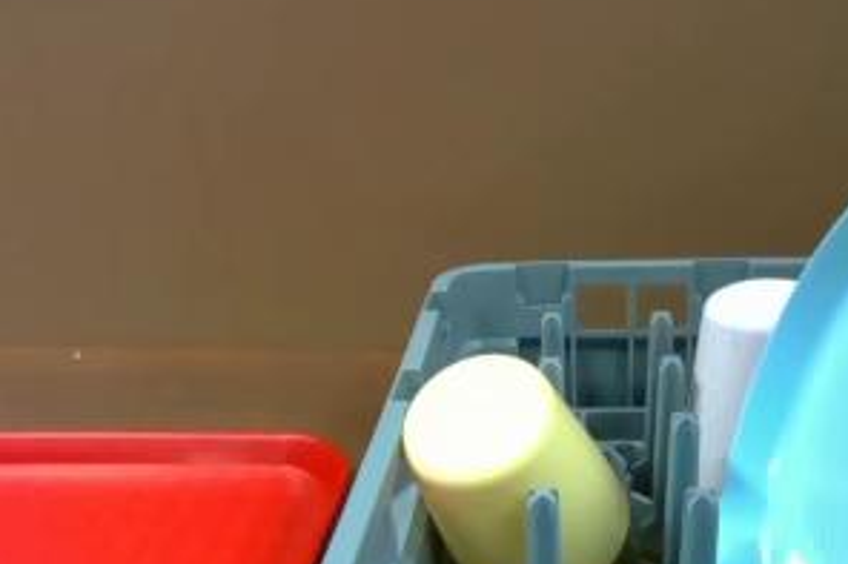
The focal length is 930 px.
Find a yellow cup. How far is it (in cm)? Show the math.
Pixel: (497, 439)
Opposite edges: (439, 529), (585, 432)
Size in the image = sqrt((585 - 439)^2 + (529 - 432)^2) = 175 px
Actual size ≈ 6.2 cm
Distance = focal length * actual size / size in the image = 930 * 6.2 / 175 = 32.9 cm
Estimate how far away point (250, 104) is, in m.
0.592
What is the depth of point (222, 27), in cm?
57.3
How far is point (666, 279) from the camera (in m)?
0.489
